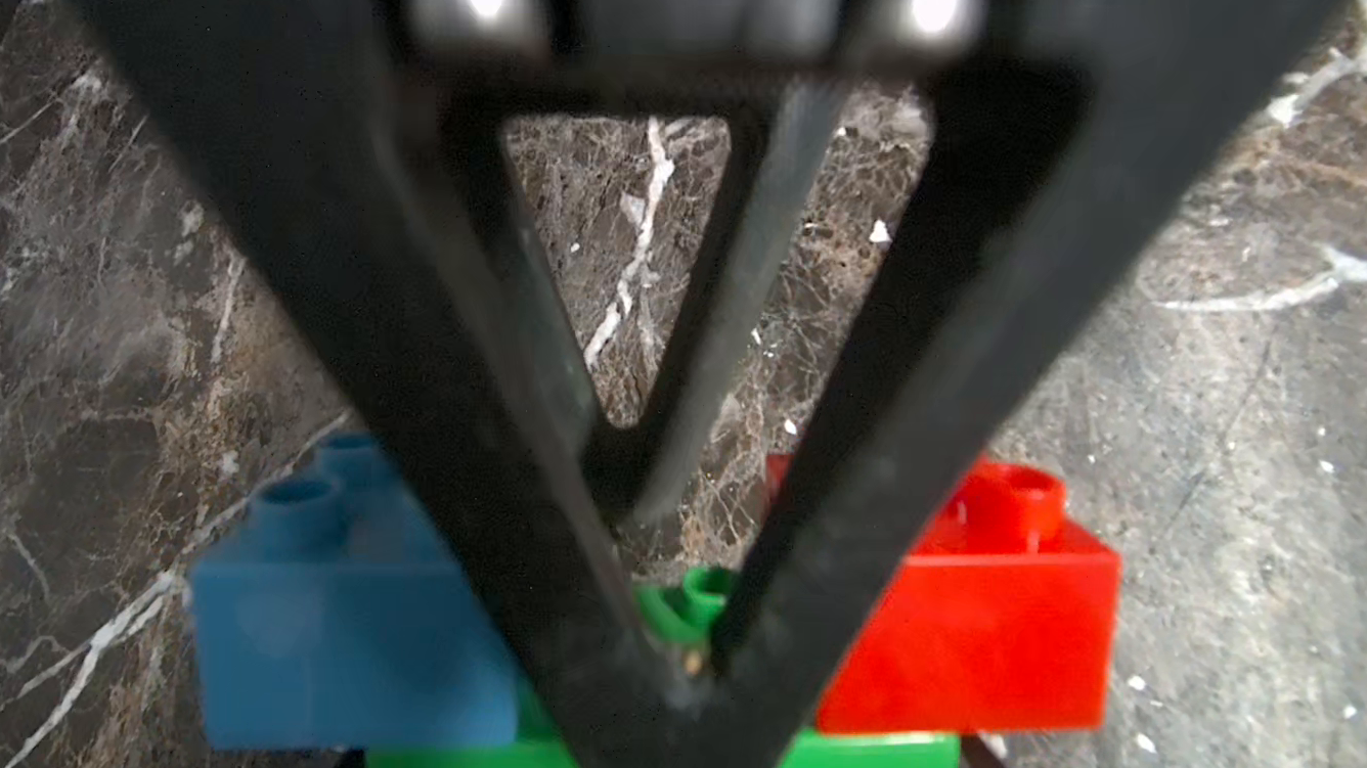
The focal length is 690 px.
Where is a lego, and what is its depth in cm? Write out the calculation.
Location: (348, 644)
Edges: (345, 439), (360, 746)
Span in the image = sqrt((360 - 345)^2 + (746 - 439)^2) = 307 px
Physical span: about 3.3 cm
Depth = focal length * physical span / span in the image = 690 * 3.3 / 307 = 7.4 cm
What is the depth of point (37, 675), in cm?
23.6
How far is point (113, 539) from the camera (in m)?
0.248
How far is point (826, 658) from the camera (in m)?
0.058
